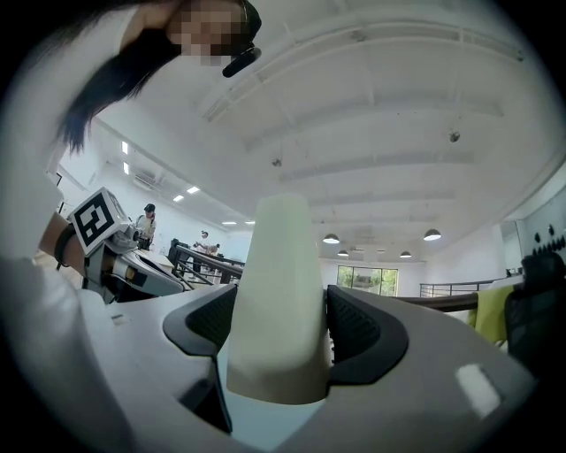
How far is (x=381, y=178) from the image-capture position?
2991 mm

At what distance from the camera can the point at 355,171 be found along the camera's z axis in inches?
121.53

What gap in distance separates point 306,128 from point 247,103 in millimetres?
1222

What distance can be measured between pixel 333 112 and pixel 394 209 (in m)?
3.685

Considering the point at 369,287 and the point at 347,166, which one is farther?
the point at 369,287

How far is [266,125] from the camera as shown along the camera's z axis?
2.375m

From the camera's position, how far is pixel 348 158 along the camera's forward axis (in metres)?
2.837

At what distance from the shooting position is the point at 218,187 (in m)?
2.607

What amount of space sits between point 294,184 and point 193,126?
303.4 cm

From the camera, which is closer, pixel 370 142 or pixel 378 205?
pixel 370 142

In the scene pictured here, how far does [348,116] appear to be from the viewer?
1.886 meters

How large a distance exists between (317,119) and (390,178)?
245.2 centimetres

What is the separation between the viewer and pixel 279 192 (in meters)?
4.290

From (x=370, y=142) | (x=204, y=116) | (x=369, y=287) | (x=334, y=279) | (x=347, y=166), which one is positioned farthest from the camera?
(x=334, y=279)

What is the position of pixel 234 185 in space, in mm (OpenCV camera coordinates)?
(-1131, -843, 2945)

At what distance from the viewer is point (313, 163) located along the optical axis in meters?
3.191

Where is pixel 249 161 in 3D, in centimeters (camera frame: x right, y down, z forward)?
(-85.7, -153.6, 318.5)
